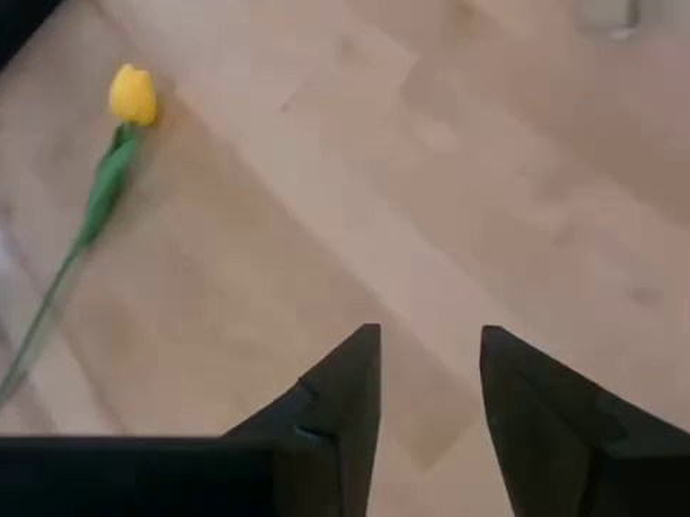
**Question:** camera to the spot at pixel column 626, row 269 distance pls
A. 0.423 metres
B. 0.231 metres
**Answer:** B

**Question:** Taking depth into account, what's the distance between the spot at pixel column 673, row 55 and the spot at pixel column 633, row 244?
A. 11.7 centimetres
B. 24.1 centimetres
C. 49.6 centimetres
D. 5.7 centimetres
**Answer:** A

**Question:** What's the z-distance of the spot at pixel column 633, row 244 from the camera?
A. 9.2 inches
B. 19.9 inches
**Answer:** A

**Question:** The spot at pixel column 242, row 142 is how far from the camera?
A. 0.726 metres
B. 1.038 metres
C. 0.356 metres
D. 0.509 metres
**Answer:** C

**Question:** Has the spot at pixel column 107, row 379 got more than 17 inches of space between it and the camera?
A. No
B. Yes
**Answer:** A

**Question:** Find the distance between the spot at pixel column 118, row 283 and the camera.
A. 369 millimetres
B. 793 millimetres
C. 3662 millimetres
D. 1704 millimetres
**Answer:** A

